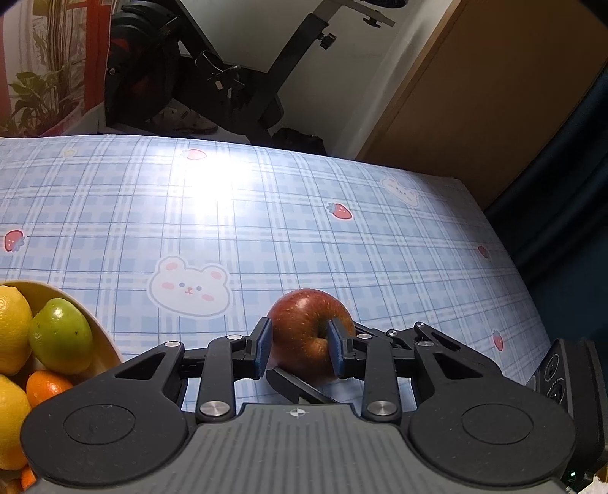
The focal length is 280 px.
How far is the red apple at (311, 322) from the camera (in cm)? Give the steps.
Actual size ≈ 4.8 cm
Edges: (289, 372), (325, 292)
Size in the image = √((325 − 289)² + (372 − 292)²) = 88 px
Depth = focal length × actual size ÷ size in the image = 280 × 4.8 ÷ 88 = 15.3 cm
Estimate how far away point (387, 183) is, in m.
0.383
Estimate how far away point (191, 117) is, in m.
0.977
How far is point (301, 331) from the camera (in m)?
0.138
